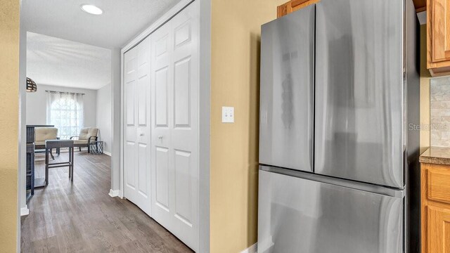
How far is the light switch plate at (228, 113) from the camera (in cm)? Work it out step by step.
Endpoints: (228, 106), (228, 122)
True size ≈ 11.7 cm
Apparent size = 122 - 106 = 16 px
Focal length ≈ 220 px
Distance = focal length * true size / apparent size = 220 * 11.7 / 16 = 160.9 cm
